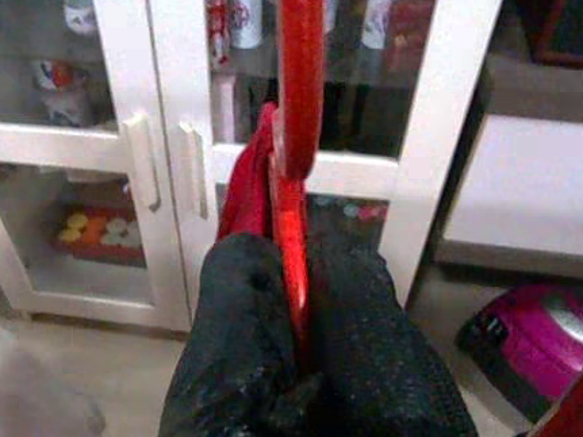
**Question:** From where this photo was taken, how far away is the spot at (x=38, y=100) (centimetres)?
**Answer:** 87.4 cm

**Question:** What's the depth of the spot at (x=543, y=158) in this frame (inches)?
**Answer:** 26.0 in

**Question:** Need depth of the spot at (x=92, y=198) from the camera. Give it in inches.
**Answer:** 36.0 in

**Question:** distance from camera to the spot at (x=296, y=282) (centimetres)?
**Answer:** 7.5 cm

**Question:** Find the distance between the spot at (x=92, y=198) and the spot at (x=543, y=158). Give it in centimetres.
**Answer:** 68.3 cm

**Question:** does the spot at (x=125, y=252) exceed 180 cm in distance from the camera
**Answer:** No

